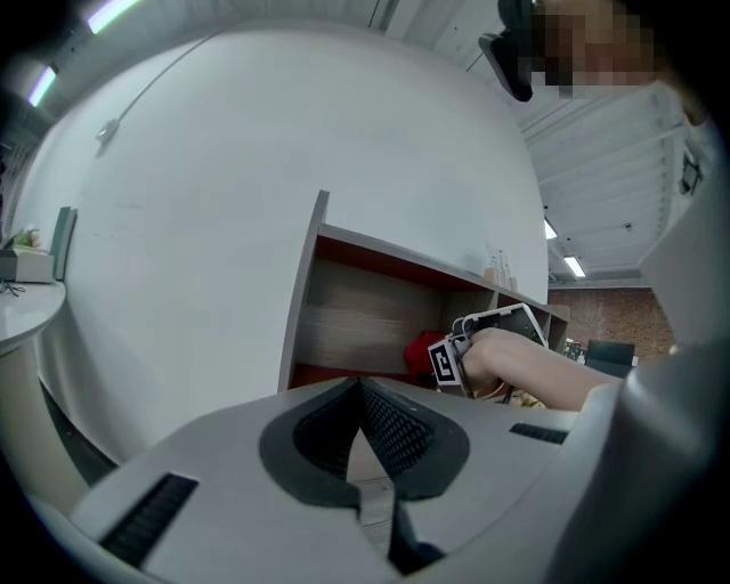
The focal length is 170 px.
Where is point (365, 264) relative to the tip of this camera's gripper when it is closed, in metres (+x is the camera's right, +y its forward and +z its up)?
(-0.005, 0.182, 0.102)

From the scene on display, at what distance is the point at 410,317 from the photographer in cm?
36.2

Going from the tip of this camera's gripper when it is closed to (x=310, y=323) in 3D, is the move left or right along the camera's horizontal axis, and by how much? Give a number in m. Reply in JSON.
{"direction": "left", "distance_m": 0.107}

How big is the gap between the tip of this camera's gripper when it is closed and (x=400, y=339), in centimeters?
26.0

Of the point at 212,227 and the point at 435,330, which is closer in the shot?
the point at 212,227

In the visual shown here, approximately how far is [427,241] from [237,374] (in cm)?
49.1

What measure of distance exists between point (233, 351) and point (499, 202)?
2.826 ft

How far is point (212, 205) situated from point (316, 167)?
23.2cm

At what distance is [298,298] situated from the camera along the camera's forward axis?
0.179m

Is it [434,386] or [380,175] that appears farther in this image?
[380,175]

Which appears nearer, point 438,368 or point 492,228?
point 438,368

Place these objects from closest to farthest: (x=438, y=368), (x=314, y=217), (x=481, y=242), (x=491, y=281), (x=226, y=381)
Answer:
(x=314, y=217)
(x=438, y=368)
(x=226, y=381)
(x=491, y=281)
(x=481, y=242)

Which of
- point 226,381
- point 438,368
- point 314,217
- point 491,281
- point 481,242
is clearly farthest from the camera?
point 481,242

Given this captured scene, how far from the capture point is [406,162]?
0.372 meters

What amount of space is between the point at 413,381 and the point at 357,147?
54.3 centimetres

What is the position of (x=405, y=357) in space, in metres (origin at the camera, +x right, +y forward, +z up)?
(0.088, 0.345, -0.139)

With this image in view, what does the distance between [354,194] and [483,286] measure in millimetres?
306

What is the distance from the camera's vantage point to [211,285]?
262 mm

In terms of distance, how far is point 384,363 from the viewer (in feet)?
1.132

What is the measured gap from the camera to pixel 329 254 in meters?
0.277

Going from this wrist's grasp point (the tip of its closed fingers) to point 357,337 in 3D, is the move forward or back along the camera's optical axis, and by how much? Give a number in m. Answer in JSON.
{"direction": "forward", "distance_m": 0.222}

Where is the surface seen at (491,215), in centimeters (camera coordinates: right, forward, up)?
(40.9, 45.3, 24.9)

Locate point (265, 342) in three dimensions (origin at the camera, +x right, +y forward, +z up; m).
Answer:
(-0.182, 0.285, -0.094)

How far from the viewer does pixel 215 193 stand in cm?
26.0

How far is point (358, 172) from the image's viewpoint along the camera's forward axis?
33.9 centimetres

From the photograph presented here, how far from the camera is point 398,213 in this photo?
36.1cm

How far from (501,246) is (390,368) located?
0.509 meters
